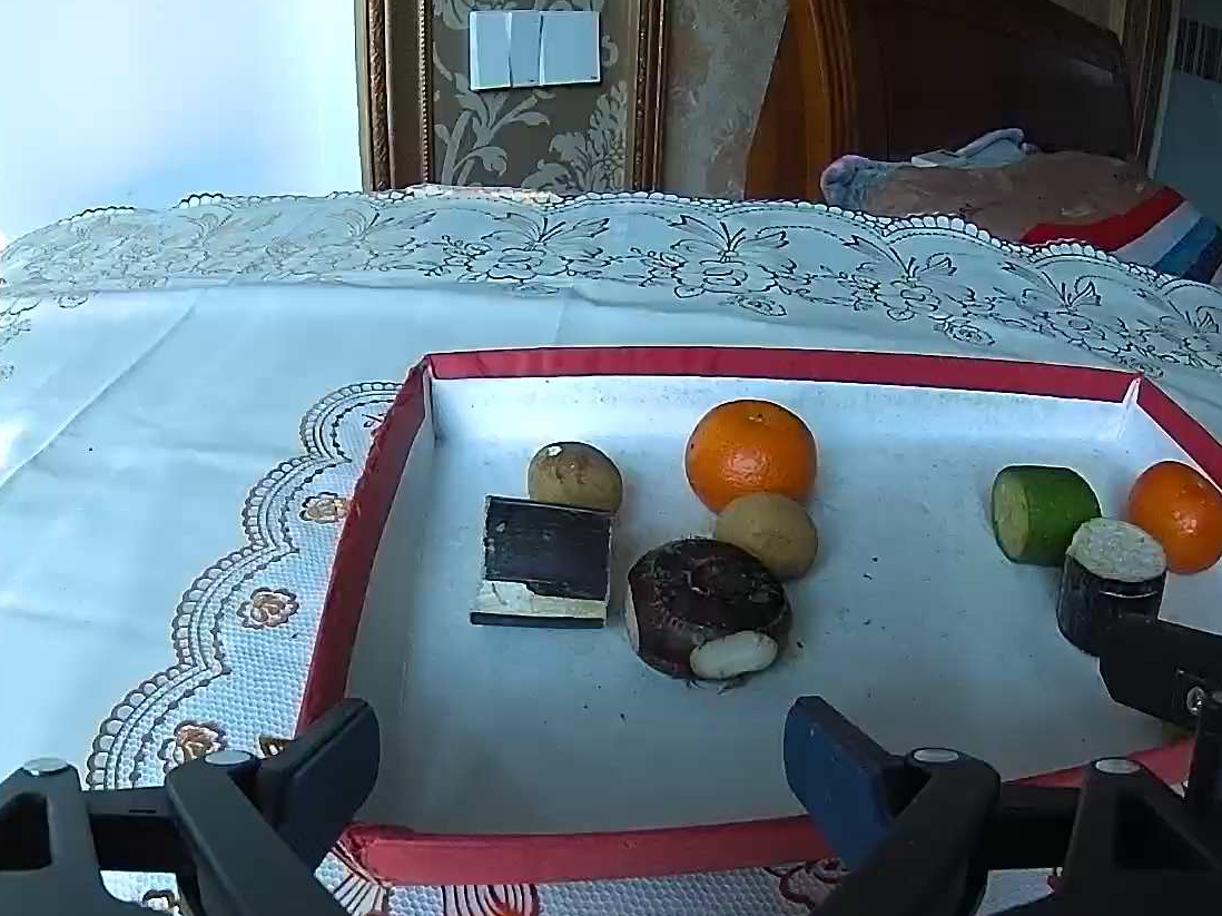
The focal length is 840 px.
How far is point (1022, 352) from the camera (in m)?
0.41
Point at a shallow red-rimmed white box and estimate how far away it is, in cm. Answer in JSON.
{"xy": [533, 754], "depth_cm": 19.4}
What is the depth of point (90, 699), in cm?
19.7
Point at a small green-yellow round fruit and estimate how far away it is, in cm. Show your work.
Pixel: (761, 522)
Edges: (729, 503), (815, 557)
Apparent size = sqrt((815 - 729)**2 + (557 - 503)**2) = 102 px
True size ~ 3.1 cm
Distance = focal length * true size / apparent size = 840 * 3.1 / 102 = 25.5 cm
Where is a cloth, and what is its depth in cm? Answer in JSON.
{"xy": [50, 522], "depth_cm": 25.9}
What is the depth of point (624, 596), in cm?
24.1
